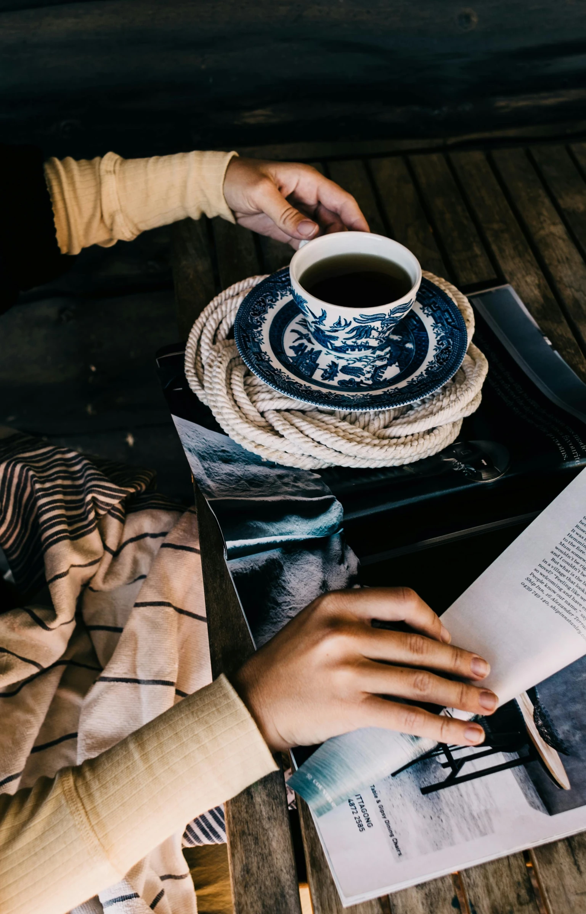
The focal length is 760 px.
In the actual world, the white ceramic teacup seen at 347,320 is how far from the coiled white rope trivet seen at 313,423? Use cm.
6.5 centimetres
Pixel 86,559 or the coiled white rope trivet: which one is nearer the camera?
the coiled white rope trivet
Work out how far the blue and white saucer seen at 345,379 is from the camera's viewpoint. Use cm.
47.5 centimetres
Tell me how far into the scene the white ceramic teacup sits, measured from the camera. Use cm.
44.7 centimetres
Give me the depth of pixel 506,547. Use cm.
44.5 centimetres
